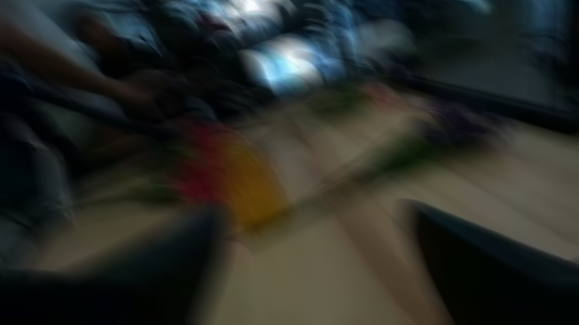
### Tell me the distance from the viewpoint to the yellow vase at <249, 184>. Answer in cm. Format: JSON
{"value_cm": 32.5}

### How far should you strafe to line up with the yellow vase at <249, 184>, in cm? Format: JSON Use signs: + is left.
{"left_cm": 5.8}

